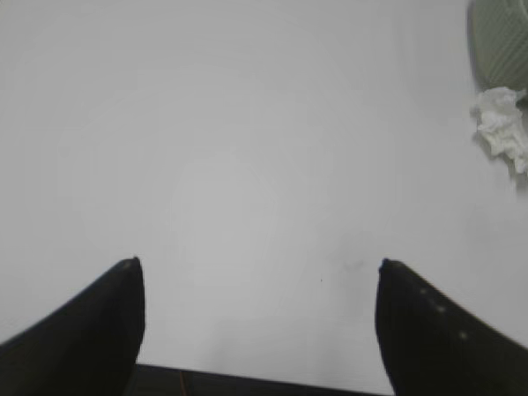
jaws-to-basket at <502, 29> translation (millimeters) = 196 to the right / 61 up / 268 forward
